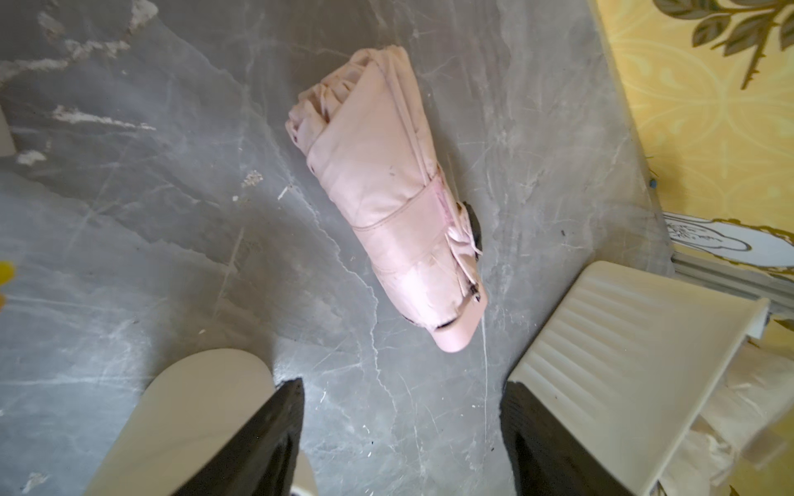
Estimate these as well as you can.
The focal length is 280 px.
the pink umbrella at 357,125 observed depth: 11.5 centimeters
the pink umbrella at 357,125 left/right of gripper: Left
